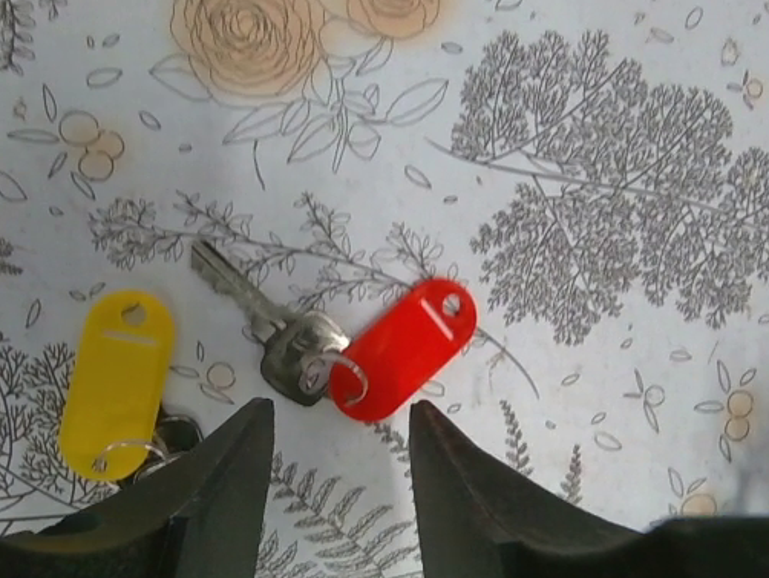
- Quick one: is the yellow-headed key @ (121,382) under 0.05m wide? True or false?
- True
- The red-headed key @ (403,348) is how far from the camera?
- ~16.3cm
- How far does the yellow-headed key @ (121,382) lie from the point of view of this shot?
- ~14.8cm
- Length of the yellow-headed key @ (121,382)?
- ~4.9cm
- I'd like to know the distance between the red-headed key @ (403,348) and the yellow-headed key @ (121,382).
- ~7.3cm
